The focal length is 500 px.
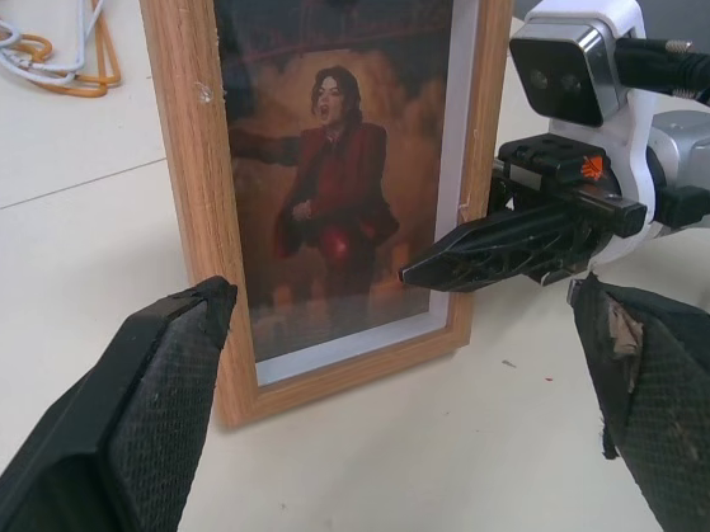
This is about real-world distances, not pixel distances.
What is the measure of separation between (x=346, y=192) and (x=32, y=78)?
0.995 ft

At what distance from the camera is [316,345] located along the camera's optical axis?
0.22m

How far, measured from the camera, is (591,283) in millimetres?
94

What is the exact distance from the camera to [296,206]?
18.4 centimetres

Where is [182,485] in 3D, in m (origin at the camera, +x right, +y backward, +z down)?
(-0.026, -0.076, 0.033)

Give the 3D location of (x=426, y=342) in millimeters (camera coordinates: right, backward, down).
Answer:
(33, -235, 36)

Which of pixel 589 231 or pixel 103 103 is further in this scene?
pixel 103 103

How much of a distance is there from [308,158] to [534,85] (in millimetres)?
116

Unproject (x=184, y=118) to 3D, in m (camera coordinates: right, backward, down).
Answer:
(-0.050, -0.148, -0.044)

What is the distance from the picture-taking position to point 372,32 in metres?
0.17

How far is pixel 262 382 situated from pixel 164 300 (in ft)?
0.41

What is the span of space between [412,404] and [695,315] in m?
0.17

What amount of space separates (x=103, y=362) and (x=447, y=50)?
0.526ft

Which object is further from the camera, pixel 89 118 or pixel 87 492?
pixel 89 118

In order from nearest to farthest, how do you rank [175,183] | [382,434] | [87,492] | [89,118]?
1. [87,492]
2. [175,183]
3. [382,434]
4. [89,118]

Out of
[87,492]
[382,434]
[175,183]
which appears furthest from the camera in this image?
[382,434]

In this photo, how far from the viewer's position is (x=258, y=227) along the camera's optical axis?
179mm

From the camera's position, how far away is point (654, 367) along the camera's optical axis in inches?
2.96

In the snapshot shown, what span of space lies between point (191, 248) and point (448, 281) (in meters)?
0.10

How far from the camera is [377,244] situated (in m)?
0.21

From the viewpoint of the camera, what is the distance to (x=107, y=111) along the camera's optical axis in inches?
13.85

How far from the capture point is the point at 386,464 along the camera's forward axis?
214 mm

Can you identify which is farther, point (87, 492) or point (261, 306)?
point (261, 306)
